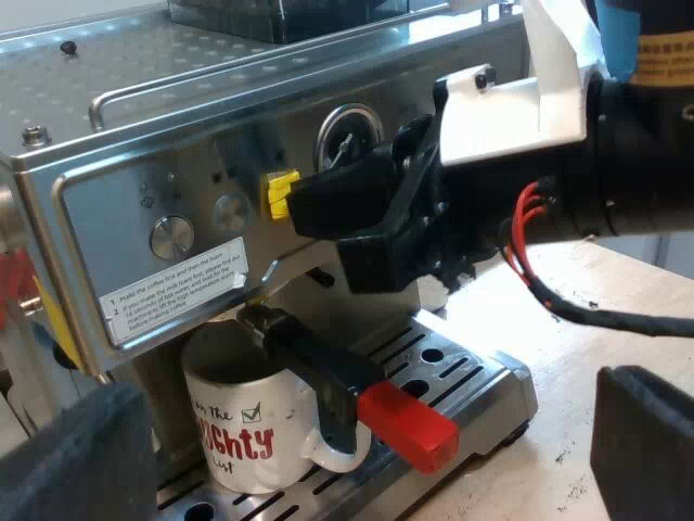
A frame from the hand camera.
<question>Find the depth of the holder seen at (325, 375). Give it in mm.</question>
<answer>~315 millimetres</answer>
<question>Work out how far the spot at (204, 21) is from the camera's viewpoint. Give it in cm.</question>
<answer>~39.1 centimetres</answer>
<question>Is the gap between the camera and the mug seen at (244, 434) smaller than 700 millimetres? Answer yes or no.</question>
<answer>Yes</answer>
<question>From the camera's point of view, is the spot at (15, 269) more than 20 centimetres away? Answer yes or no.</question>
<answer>Yes</answer>
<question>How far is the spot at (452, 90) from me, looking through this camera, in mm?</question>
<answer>~258 millimetres</answer>
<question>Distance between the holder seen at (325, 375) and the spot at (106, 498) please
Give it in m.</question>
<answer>~0.215 metres</answer>
